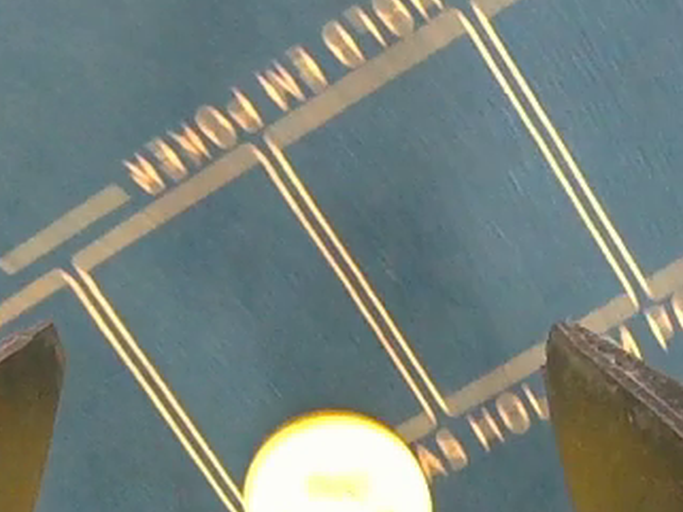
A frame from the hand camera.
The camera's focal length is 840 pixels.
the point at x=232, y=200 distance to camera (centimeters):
22
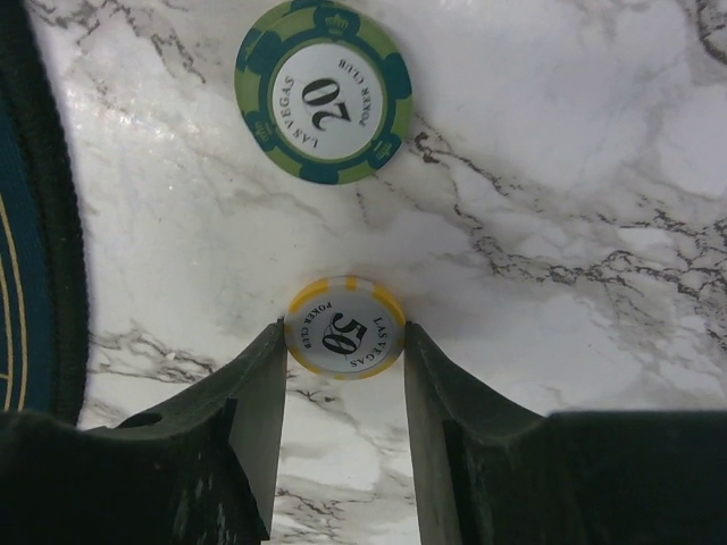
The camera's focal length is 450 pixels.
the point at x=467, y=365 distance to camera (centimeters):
16
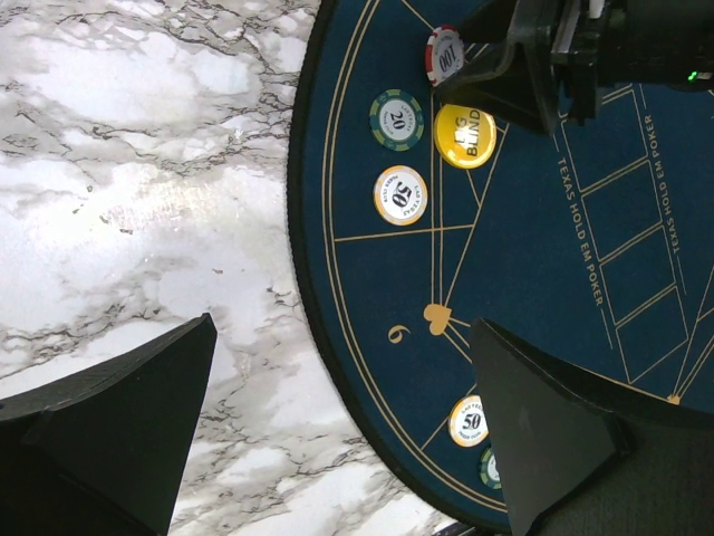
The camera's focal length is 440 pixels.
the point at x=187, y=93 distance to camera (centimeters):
25
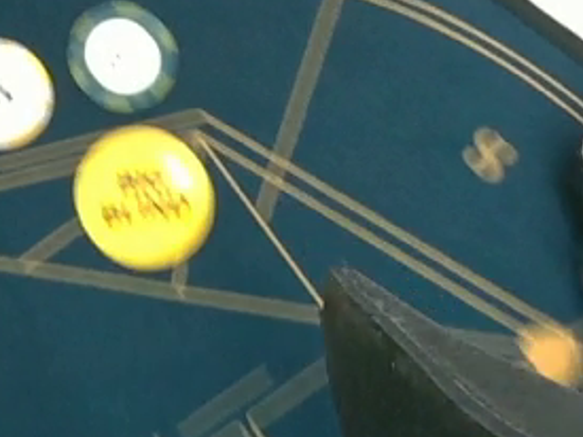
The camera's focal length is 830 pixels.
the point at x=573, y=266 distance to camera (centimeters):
34
